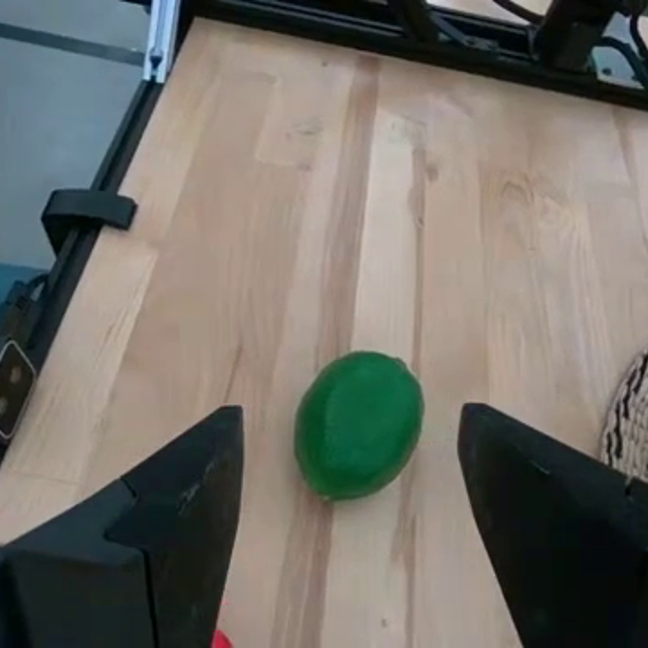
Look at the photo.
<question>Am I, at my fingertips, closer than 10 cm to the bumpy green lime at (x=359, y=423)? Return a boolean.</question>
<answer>False</answer>
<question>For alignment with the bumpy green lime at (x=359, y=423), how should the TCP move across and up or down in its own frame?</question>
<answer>Right by 2.2 cm, then down by 9.7 cm</answer>
